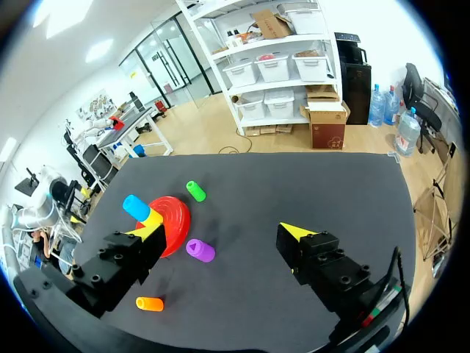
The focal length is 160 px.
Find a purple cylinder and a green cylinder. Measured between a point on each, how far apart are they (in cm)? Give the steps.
Purple cylinder: pixel (199, 251), depth ≈ 23.8 cm
Green cylinder: pixel (196, 190), depth ≈ 35.6 cm
Difference across the image ≈ 9.6 cm
Depth difference = 35.6 − 23.8 = 11.8 cm
Total distance = √(difference across the image² + depth difference²) = √(9.6² + 11.8²) = 15.2 cm
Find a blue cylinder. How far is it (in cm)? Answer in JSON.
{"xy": [136, 207], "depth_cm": 29.6}
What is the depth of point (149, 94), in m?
3.982
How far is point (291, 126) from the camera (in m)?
1.521
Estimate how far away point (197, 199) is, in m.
0.373
